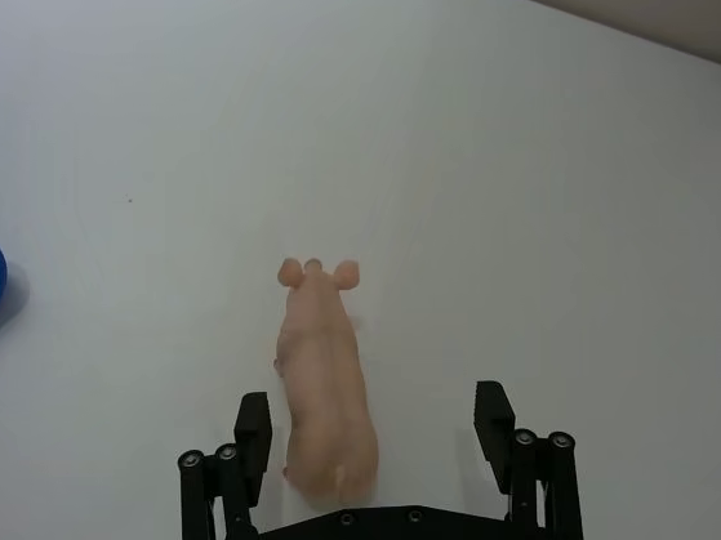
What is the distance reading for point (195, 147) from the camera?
26.3 centimetres

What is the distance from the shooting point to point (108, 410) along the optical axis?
190mm

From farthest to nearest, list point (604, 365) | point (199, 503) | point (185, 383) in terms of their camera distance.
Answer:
1. point (604, 365)
2. point (185, 383)
3. point (199, 503)

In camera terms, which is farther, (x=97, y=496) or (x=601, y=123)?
(x=601, y=123)

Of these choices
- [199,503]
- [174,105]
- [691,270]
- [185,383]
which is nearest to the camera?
[199,503]

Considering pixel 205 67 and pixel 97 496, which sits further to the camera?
pixel 205 67

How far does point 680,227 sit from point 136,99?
330 mm

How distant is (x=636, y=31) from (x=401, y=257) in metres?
0.34

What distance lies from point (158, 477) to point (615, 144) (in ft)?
1.10

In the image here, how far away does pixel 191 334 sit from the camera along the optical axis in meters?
0.21

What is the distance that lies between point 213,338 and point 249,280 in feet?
0.10

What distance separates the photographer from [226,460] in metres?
0.14

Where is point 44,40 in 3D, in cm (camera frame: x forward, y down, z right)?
(27.8, -12.7, -17.4)

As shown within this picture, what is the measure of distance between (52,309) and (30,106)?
0.12 metres

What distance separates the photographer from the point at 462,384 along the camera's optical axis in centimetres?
23.0

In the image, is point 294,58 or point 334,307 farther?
point 294,58

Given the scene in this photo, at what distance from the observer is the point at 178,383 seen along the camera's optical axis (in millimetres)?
202

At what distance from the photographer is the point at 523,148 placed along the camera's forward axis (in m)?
0.32

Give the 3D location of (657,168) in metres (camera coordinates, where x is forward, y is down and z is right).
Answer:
(0.341, -0.069, 0.200)

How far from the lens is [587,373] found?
0.812 ft

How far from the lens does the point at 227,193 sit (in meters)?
0.25

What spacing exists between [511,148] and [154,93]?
0.21m

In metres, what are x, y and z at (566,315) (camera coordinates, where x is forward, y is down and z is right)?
(0.262, 0.023, 0.107)
